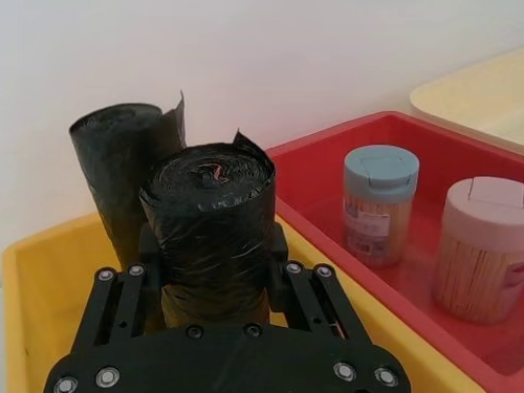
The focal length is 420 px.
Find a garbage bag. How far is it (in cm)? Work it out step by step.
Pixel: (209, 196)
Edge pixels: (154, 232), (273, 226)
Apparent size = sqrt((273 - 154)^2 + (232 - 226)^2) = 119 px
Real size: about 4.4 cm
Distance from the camera = focal length * real size / apparent size = 420 * 4.4 / 119 = 15.5 cm
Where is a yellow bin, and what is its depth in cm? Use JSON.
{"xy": [50, 266], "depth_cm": 30.3}
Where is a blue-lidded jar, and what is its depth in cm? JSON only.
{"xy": [380, 172], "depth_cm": 28.0}
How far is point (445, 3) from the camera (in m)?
0.438
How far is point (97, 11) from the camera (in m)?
0.305
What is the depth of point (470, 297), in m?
0.254
